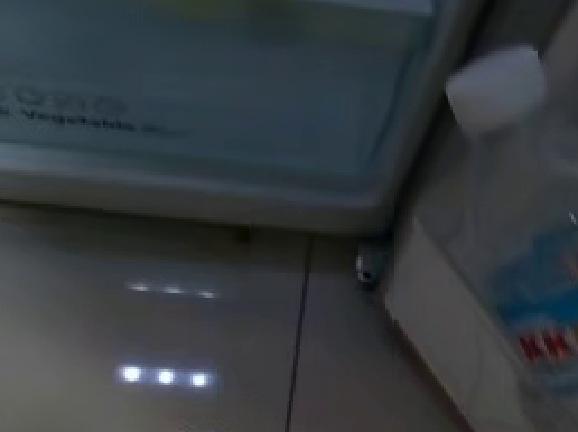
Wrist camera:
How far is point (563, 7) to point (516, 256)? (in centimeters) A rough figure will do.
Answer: About 9 cm, straight-line.
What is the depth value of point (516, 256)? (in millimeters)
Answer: 294 mm from the camera.
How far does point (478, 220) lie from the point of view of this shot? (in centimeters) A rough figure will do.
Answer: Close to 31 cm.
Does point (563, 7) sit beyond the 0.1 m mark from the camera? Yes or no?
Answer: Yes.
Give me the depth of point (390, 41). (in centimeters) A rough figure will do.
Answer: Maybe 52 cm.
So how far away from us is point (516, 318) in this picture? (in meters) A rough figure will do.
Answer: I'd say 0.29 m.
